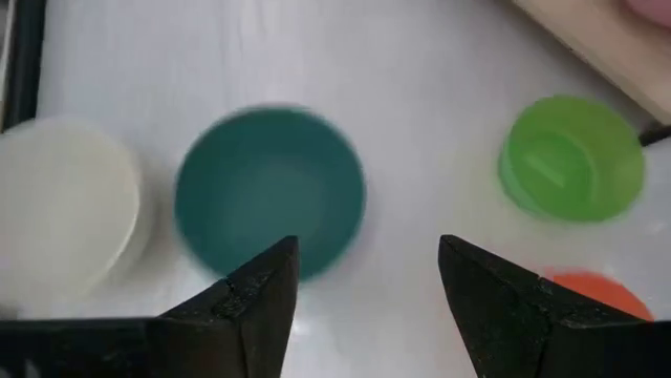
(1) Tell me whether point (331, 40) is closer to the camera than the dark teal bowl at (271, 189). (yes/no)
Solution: No.
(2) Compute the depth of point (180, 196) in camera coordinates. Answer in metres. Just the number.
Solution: 0.270
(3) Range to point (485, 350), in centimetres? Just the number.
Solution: 8.0
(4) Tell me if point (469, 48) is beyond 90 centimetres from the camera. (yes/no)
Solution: No.
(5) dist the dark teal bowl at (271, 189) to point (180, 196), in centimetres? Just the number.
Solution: 8.9
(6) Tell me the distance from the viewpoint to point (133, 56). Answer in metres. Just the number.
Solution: 0.389
